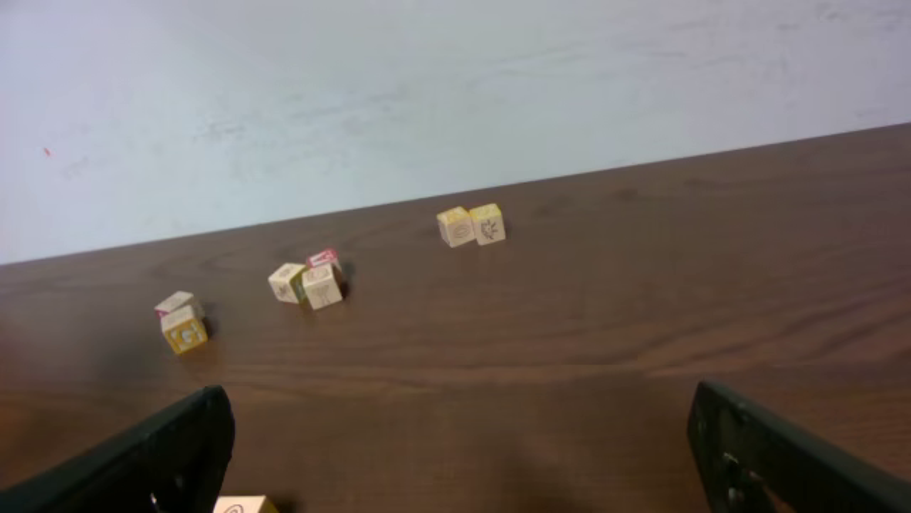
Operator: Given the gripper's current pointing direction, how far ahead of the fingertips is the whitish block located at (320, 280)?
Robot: around 313 mm
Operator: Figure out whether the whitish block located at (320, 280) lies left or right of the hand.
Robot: left
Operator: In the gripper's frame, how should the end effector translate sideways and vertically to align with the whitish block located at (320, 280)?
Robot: left 125 mm, then down 131 mm
